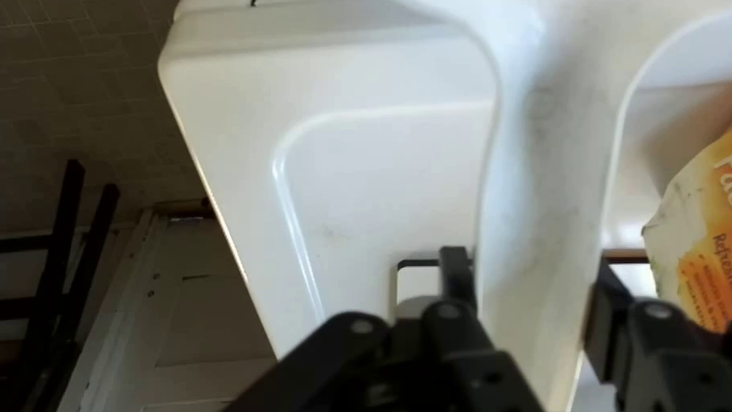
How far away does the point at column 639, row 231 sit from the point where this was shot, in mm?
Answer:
The point at column 639, row 231 is at a depth of 325 mm.
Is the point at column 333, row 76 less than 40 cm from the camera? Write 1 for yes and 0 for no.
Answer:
1
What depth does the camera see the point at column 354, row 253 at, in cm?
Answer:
The distance from the camera to the point at column 354, row 253 is 34 cm.
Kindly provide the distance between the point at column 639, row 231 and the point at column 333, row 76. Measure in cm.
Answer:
A string stretched from the point at column 639, row 231 to the point at column 333, row 76 would measure 20 cm.
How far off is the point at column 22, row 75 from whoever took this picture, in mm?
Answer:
Measured from the camera, the point at column 22, row 75 is 1347 mm away.
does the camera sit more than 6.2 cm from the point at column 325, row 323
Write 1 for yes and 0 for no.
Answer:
1
